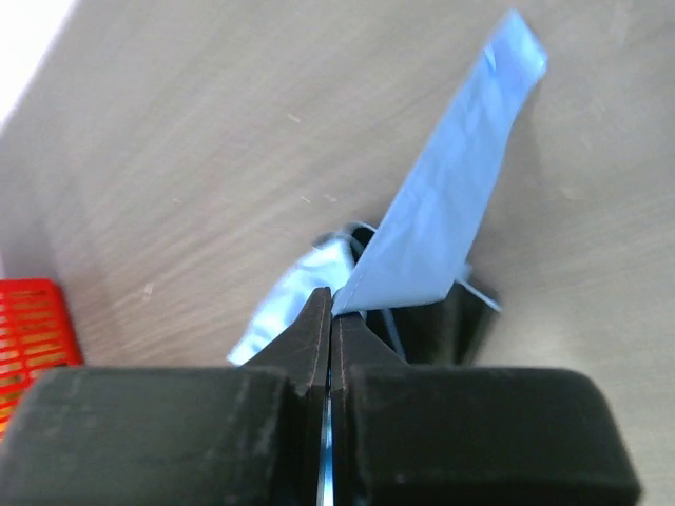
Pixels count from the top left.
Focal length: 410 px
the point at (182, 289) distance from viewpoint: 389mm.
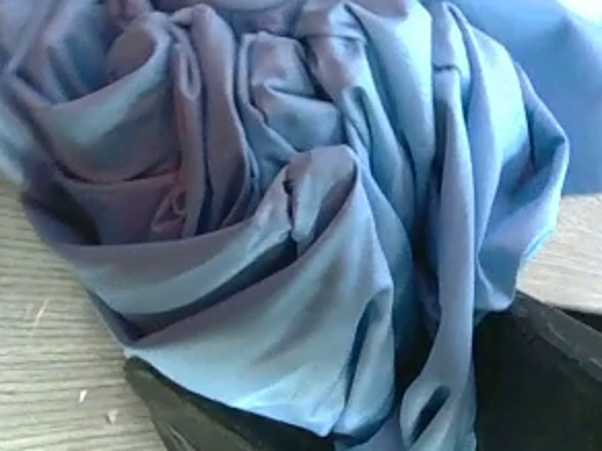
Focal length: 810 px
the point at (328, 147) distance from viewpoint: 109mm.
